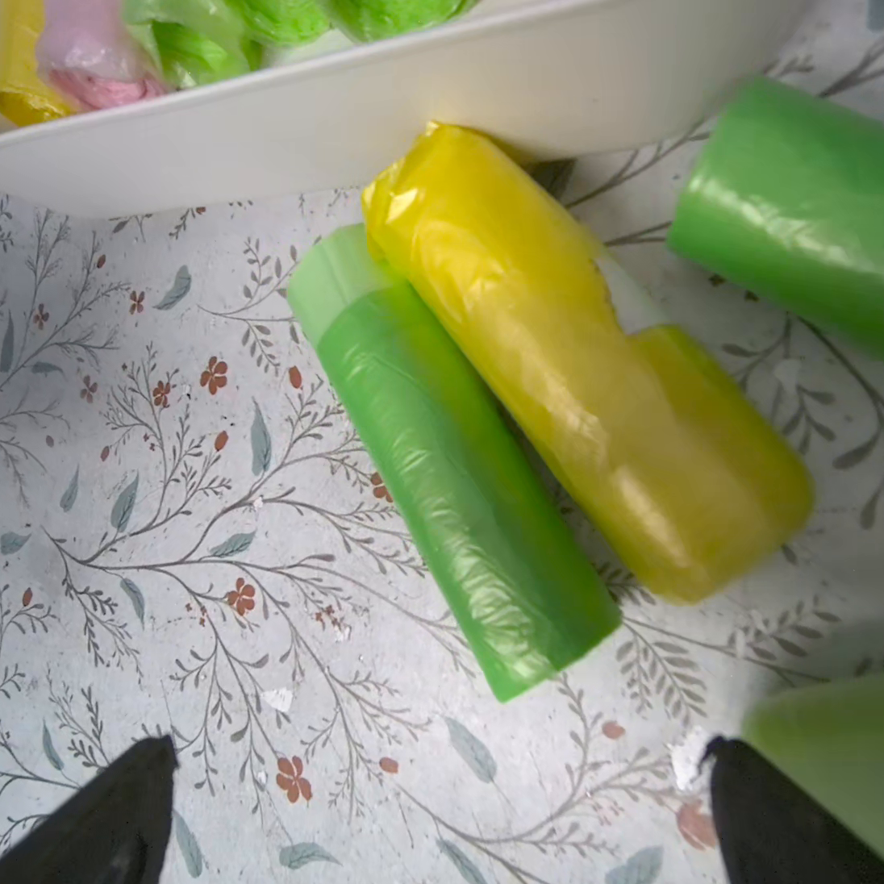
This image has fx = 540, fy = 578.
If the yellow roll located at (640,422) were pushed directly away from the centre of the photo, which way would it move in the image, right or left? Right
Going by the picture, should the yellow roll be shifted left or right to make it more off-centre? Right
